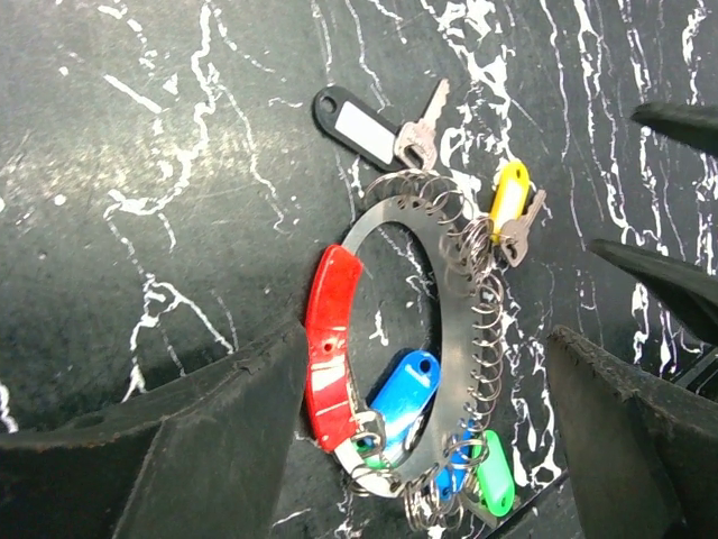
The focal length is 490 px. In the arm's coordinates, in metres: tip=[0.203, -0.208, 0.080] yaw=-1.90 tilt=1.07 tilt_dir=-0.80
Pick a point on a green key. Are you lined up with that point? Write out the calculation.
Green key: at (495, 477)
Spot straight below the gripper: (333, 320)
Error right in the picture ≈ 0.097 m
Error up in the picture ≈ -0.088 m
Picture right, in the arm's axes = (cos(yaw), sin(yaw)) = (cos(-1.90), sin(-1.90)) = (-0.323, -0.946)
Picture up, in the arm's axes = (-sin(yaw), cos(yaw)) = (0.946, -0.323)
Move = error right · picture right + error up · picture up = 0.097 · (-0.323, -0.946) + (-0.088) · (0.946, -0.323) = (-0.115, -0.063) m
Goal = tip + move = (0.203, -0.208) + (-0.115, -0.063) = (0.088, -0.271) m
Length of the move = √((-0.115)² + (-0.063)²) = 0.131 m
Lined up (within 0.02 m)? 0.131 ≥ 0.02, so no
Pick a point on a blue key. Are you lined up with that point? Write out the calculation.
Blue key: at (406, 393)
Spot straight below the gripper: (333, 320)
Error right in the picture ≈ 0.036 m
Error up in the picture ≈ -0.035 m
Picture right, in the arm's axes = (cos(yaw), sin(yaw)) = (cos(-1.90), sin(-1.90)) = (-0.323, -0.946)
Picture up, in the arm's axes = (-sin(yaw), cos(yaw)) = (0.946, -0.323)
Move = error right · picture right + error up · picture up = 0.036 · (-0.323, -0.946) + (-0.035) · (0.946, -0.323) = (-0.045, -0.023) m
Goal = tip + move = (0.203, -0.208) + (-0.045, -0.023) = (0.158, -0.231) m
Length of the move = √((-0.045)² + (-0.023)²) = 0.051 m
Lined up (within 0.02 m)? 0.051 ≥ 0.02, so no
